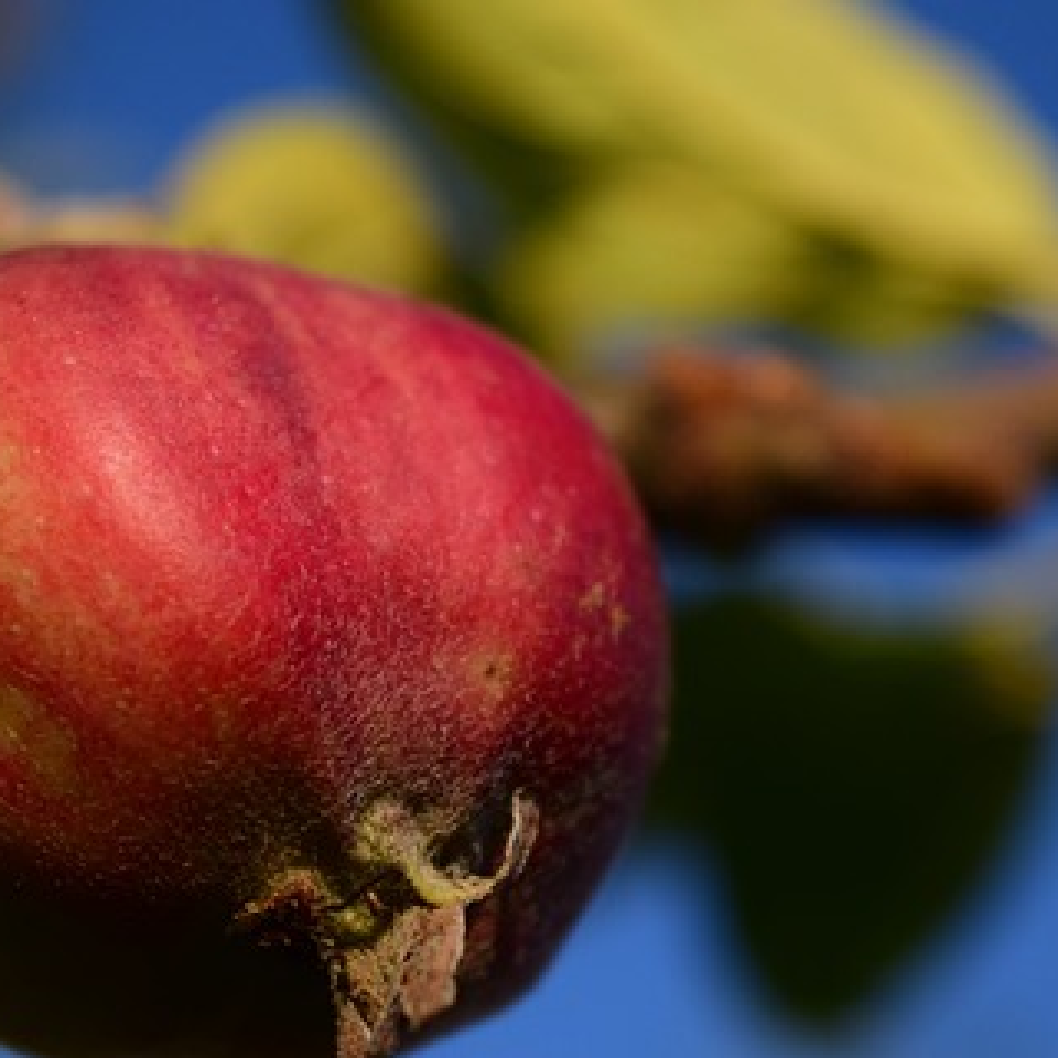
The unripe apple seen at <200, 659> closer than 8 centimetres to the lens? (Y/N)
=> N.
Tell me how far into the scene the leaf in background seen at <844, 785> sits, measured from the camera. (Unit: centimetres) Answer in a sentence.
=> I'd say 33.1 centimetres.
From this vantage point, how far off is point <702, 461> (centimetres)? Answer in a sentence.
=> It's 23.8 centimetres away.
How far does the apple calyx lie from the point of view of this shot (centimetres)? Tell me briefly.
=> Around 19.2 centimetres.
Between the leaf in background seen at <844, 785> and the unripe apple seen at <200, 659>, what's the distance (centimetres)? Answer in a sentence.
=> I'd say 15.0 centimetres.
